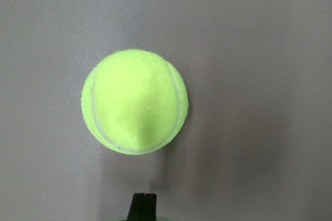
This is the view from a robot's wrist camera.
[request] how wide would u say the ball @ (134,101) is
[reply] 6.5 centimetres
